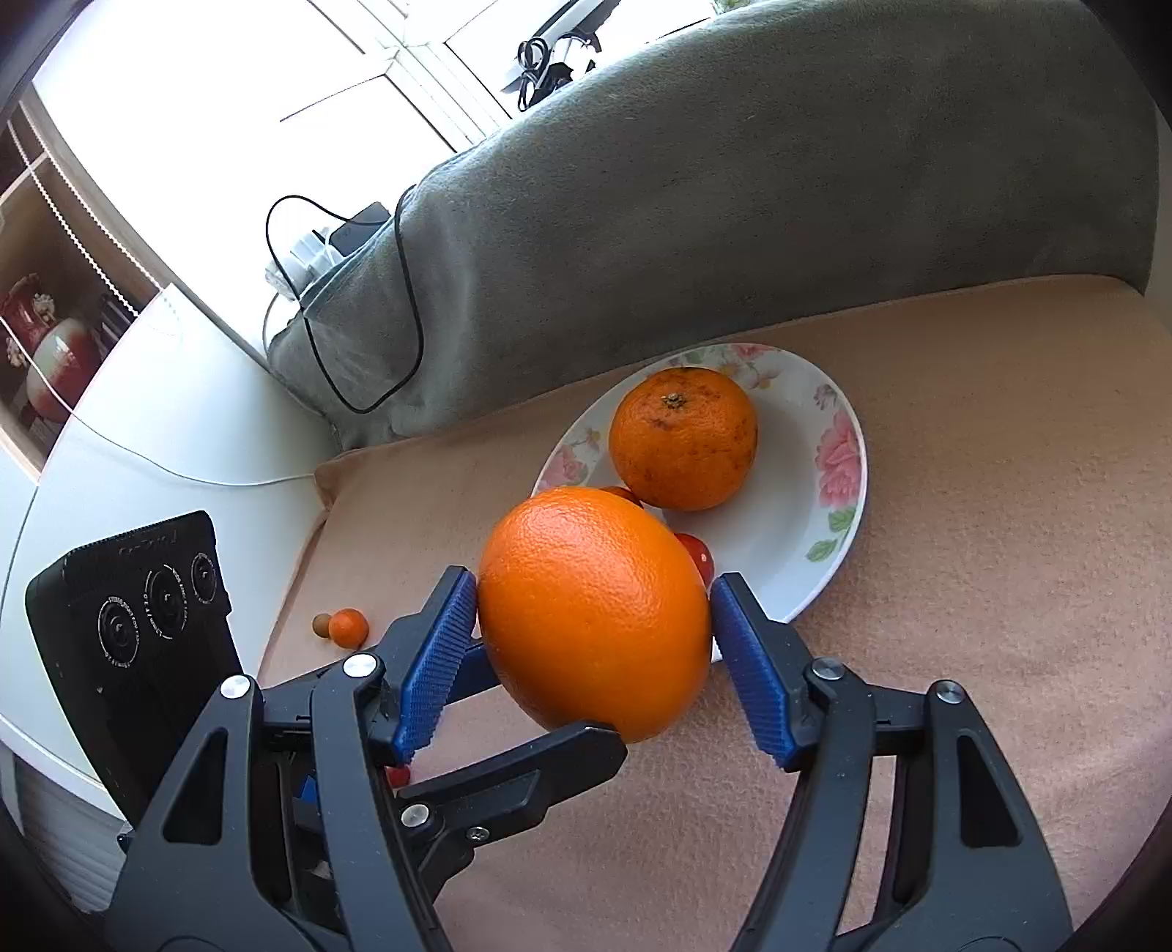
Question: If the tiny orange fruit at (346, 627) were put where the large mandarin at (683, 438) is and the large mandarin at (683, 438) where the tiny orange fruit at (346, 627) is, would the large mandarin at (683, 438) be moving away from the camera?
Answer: yes

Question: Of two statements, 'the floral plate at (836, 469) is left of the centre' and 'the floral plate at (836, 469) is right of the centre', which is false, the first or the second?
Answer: the first

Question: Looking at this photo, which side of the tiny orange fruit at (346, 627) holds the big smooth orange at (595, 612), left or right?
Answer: right

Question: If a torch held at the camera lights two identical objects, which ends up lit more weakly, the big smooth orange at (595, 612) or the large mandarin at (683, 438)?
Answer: the large mandarin

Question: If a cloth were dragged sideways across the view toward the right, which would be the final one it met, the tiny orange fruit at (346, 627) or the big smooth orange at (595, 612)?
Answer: the big smooth orange

